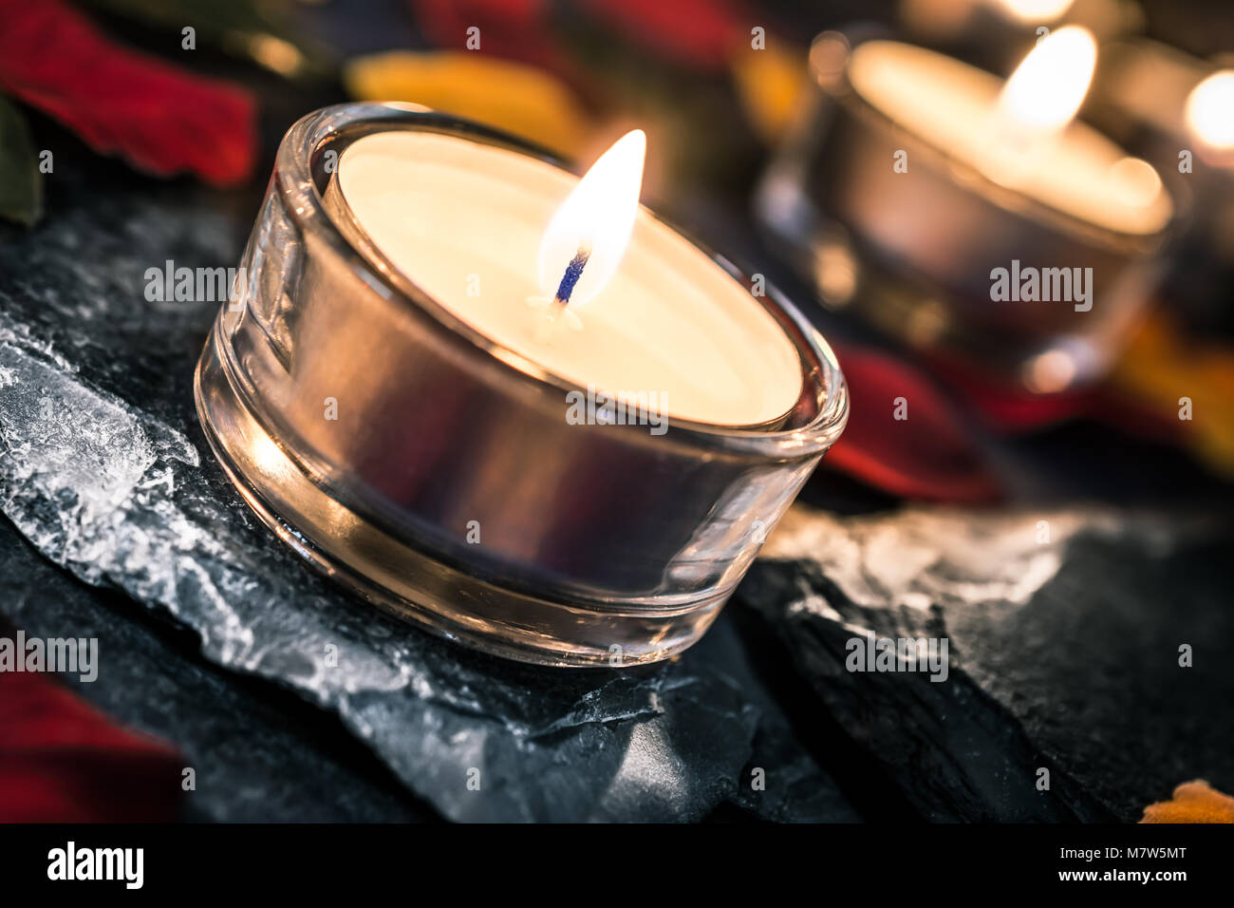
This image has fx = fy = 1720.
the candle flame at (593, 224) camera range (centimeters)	11.8
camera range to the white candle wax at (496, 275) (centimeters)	12.4
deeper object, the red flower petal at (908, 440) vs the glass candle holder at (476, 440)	red flower petal
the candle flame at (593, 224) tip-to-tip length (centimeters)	1.3
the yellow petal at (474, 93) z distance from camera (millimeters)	172
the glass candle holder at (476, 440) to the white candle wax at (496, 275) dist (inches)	0.9
